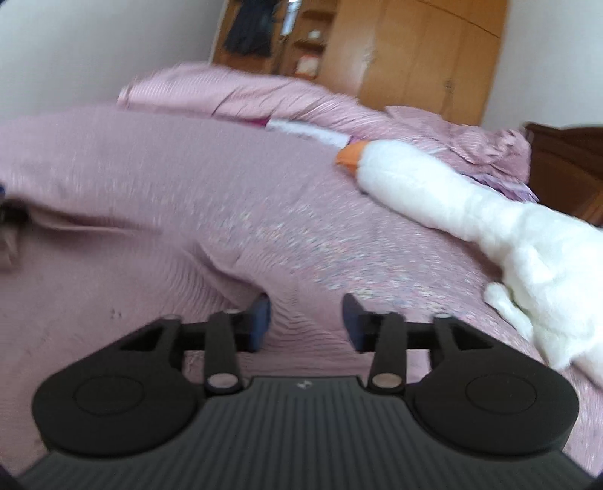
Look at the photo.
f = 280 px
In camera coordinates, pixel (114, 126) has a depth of 56 centimeters.
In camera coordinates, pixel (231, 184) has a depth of 41 centimeters.
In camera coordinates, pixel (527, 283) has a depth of 25 centimeters.
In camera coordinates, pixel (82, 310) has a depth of 15 centimeters.
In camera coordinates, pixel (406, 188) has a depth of 44 centimeters.
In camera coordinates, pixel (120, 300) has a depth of 17 centimeters.
